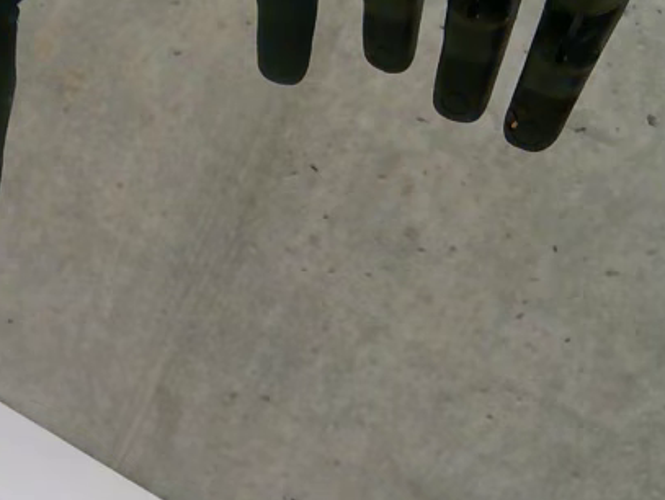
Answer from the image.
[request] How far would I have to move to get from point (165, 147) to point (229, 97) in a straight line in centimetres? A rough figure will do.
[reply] 10 centimeters.
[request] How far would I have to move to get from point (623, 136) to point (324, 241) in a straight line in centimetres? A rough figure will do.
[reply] 32 centimeters.
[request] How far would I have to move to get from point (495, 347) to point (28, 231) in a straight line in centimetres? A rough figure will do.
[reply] 58 centimeters.
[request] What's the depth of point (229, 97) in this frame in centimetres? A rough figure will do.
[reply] 75 centimeters.
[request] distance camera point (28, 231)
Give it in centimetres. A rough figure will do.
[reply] 78 centimeters.
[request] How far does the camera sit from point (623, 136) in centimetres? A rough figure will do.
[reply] 67 centimeters.
